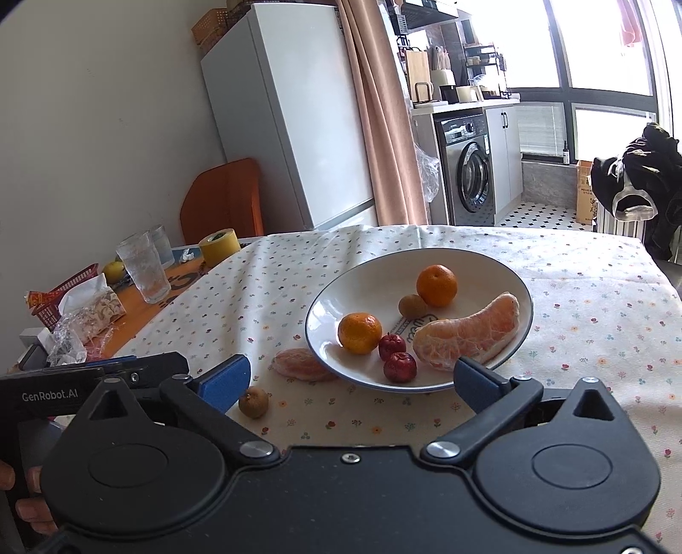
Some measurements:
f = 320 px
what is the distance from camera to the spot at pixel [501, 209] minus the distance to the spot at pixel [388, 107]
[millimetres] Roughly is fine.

About 982 millimeters

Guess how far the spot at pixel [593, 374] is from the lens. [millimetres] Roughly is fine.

About 194 millimeters

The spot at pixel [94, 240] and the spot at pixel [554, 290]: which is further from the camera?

The spot at pixel [94, 240]

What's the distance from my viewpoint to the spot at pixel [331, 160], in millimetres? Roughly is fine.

About 1099 millimeters

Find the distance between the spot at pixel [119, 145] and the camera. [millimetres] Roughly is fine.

About 967 millimeters

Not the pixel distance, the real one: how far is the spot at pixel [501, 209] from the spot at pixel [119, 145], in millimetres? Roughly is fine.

About 2368 millimeters

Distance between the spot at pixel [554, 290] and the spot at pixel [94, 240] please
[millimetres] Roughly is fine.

About 1453 millimeters

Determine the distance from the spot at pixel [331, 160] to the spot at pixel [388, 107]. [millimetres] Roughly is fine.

About 345 millimeters

